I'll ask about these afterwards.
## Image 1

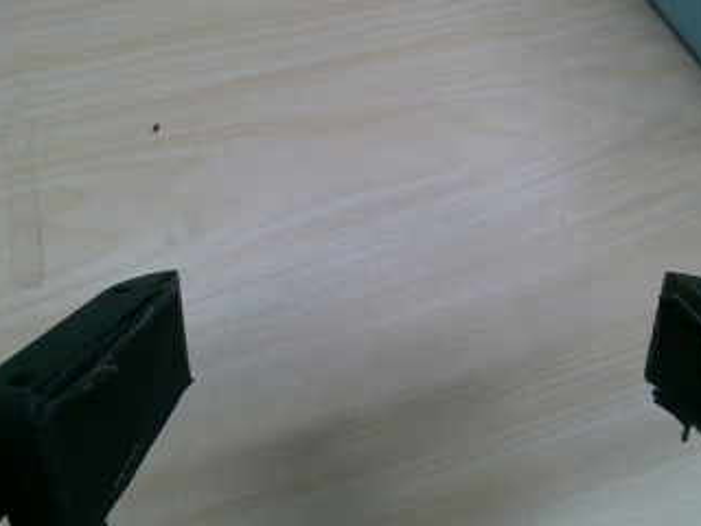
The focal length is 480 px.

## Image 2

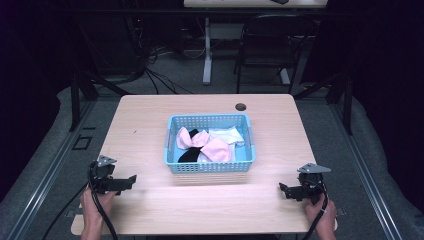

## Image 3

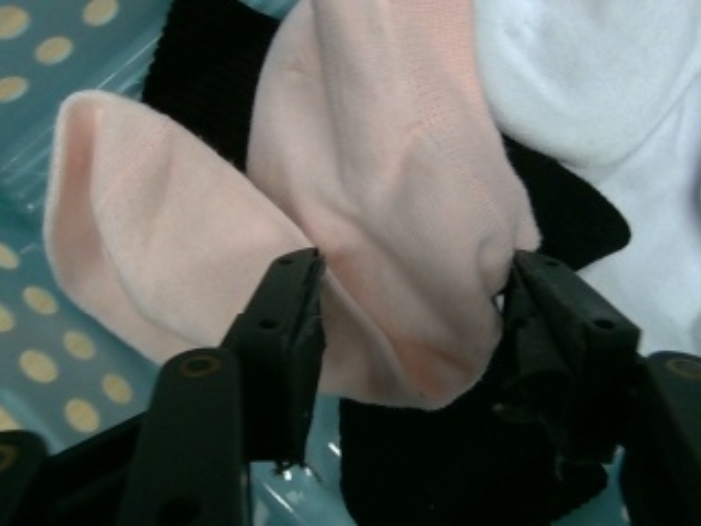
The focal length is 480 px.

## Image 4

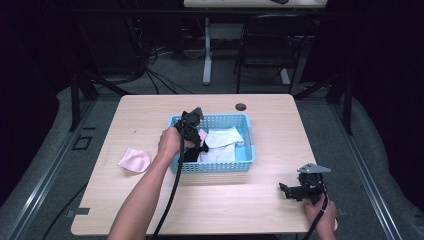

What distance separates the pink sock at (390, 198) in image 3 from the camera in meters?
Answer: I'd say 0.096 m.
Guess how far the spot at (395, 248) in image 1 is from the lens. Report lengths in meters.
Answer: About 0.150 m.
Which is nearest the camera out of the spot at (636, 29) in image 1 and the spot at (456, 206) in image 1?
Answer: Closer: the spot at (456, 206) in image 1
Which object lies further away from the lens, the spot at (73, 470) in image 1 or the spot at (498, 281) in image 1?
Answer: The spot at (498, 281) in image 1, it's more distant.
